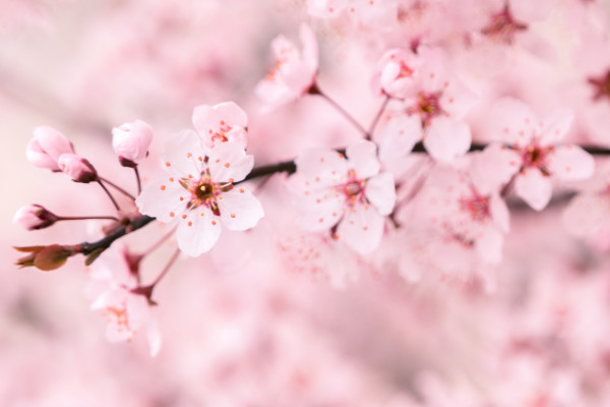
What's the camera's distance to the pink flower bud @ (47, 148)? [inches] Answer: 6.1 in.
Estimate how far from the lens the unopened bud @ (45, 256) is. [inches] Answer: 5.8 in.
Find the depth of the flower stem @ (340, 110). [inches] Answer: 7.5 in.
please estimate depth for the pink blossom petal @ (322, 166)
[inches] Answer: 6.5 in.
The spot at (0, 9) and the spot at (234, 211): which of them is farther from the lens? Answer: The spot at (0, 9).
